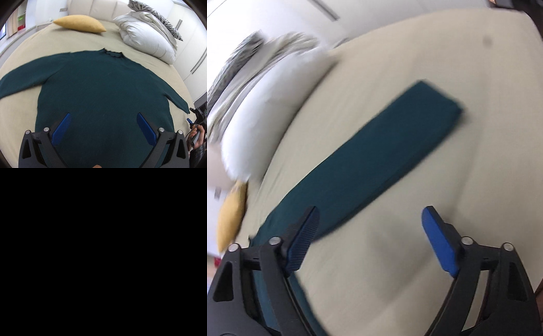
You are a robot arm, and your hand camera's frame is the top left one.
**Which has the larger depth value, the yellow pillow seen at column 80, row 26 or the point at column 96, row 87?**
yellow pillow seen at column 80, row 26

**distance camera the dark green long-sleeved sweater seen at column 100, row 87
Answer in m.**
0.218

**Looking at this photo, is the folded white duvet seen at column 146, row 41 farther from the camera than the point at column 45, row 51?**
yes

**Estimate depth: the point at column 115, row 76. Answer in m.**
0.260

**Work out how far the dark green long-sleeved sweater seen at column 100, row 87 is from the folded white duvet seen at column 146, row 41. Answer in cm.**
49.7

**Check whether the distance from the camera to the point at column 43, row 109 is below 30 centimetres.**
yes

